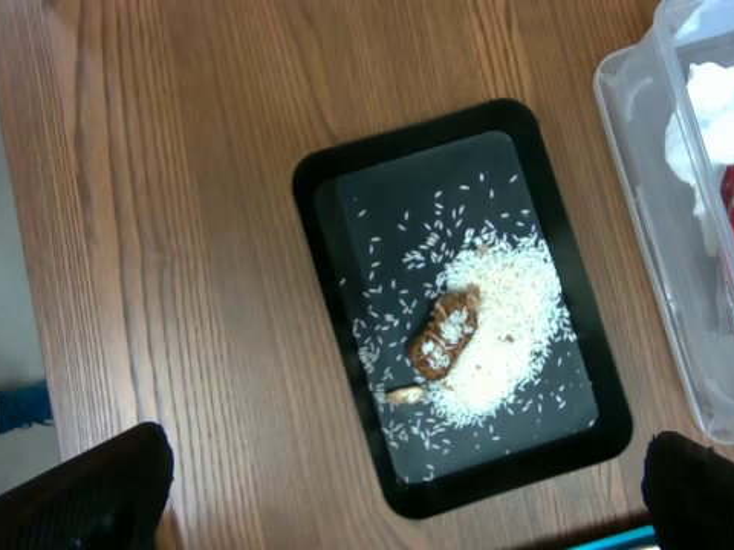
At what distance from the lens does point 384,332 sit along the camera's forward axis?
39.0cm

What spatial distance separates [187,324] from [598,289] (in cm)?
32.7

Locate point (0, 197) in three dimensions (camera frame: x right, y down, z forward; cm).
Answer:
(-89.8, -19.0, 129.7)

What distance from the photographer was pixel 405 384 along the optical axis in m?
0.386

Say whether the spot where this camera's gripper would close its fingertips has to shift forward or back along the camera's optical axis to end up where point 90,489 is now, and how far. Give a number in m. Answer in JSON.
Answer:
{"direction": "back", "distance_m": 0.019}

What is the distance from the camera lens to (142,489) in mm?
89

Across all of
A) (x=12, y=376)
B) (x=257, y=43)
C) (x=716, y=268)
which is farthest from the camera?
(x=12, y=376)

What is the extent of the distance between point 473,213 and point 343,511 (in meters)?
0.254

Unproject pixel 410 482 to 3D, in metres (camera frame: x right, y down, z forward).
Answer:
(0.034, 0.162, 0.384)

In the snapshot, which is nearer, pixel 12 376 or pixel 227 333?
pixel 227 333

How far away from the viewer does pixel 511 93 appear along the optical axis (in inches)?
15.64

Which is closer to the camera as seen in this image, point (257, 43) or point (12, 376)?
point (257, 43)

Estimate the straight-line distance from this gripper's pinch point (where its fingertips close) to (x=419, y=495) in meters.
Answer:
0.317

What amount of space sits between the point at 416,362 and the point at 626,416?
15.9 cm

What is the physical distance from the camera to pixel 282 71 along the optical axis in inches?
16.19

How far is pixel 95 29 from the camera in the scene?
424mm

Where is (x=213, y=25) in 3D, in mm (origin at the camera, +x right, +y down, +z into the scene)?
(-125, -205, 418)

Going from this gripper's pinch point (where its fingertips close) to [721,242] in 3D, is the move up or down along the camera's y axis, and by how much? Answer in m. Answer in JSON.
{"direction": "up", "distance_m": 0.054}

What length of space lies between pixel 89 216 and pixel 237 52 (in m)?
0.177

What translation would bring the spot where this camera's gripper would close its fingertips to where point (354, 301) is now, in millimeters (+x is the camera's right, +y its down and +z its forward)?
(-17, -13, 299)

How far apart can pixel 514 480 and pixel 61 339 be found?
1.212 ft

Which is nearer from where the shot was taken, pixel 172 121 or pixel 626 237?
pixel 626 237

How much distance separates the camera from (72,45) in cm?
42.5

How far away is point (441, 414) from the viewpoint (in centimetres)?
38.3

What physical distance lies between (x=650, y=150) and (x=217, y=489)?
0.434 m

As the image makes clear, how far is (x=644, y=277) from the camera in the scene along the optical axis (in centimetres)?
37.9

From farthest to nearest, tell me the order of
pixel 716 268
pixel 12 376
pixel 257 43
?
pixel 12 376 > pixel 257 43 > pixel 716 268
